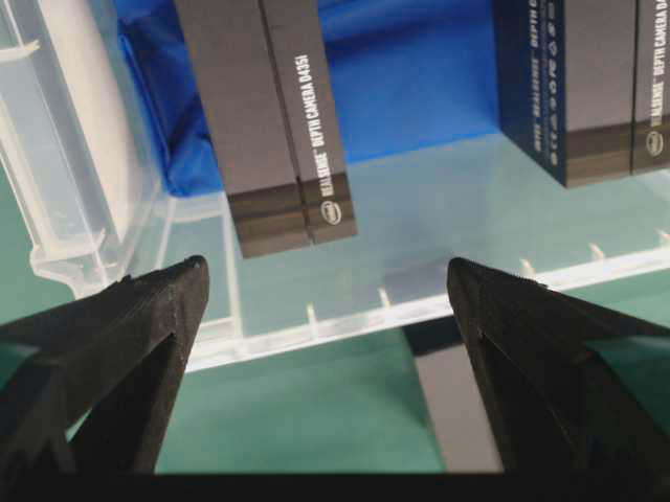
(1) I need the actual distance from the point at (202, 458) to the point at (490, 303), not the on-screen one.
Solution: 15.9 inches
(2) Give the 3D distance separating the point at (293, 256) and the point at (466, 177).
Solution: 4.3 inches
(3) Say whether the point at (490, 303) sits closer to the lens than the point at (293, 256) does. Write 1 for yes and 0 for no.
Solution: 1
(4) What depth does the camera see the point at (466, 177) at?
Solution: 14.1 inches
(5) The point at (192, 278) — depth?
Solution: 5.9 inches
